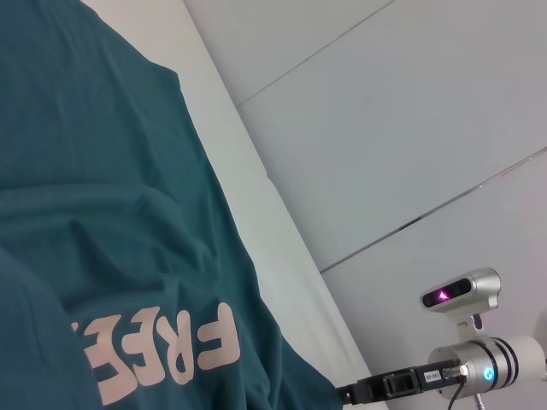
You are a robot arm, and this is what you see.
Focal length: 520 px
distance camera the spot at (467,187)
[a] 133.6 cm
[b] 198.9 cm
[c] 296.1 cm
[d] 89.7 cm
[d]
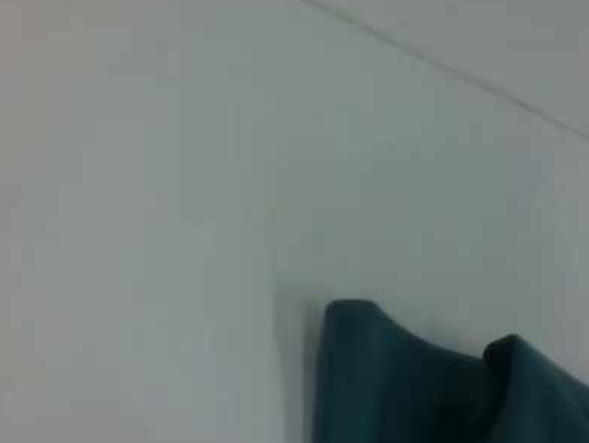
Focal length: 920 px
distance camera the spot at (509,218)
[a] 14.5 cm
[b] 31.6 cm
[b]
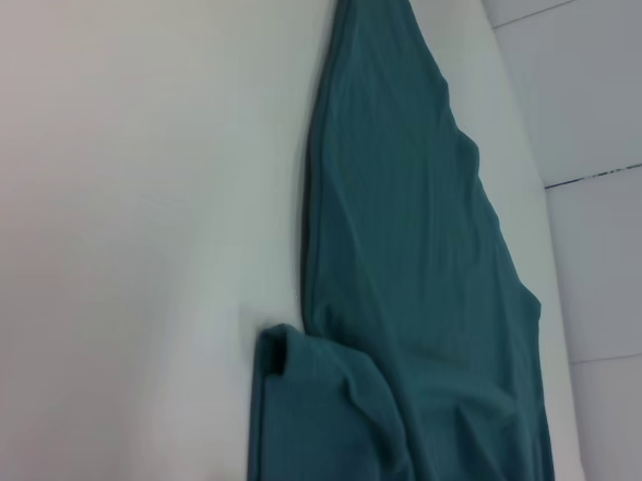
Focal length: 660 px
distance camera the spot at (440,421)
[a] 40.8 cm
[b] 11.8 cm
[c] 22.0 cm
[a]
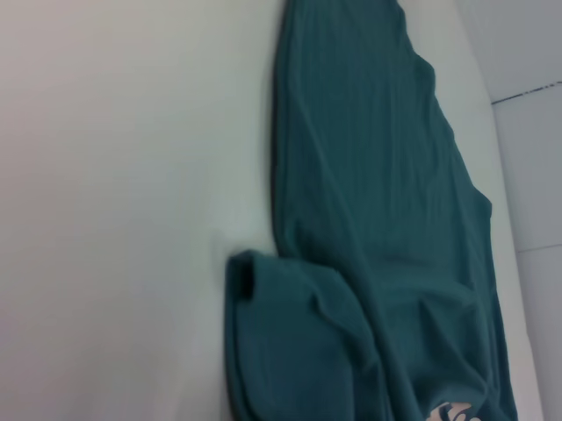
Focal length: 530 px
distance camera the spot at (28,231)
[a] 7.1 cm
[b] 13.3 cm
[b]
